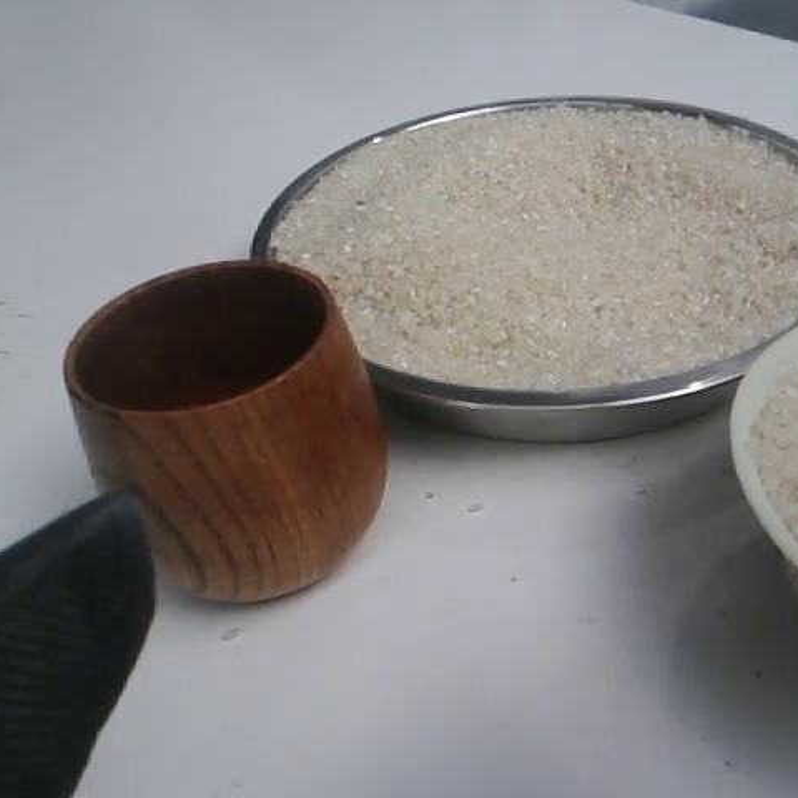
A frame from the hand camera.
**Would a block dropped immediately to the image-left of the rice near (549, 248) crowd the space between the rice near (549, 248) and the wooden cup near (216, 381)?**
yes

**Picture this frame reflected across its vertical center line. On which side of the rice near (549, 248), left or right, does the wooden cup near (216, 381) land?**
right

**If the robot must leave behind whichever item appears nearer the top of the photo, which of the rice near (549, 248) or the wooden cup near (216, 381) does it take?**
the wooden cup

